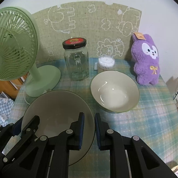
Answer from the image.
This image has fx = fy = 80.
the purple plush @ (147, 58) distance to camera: 24.1 centimeters
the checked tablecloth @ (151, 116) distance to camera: 20.7 centimeters
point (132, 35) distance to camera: 26.7 centimeters
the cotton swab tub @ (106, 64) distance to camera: 25.3 centimeters
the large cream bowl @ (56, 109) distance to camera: 15.3 centimeters
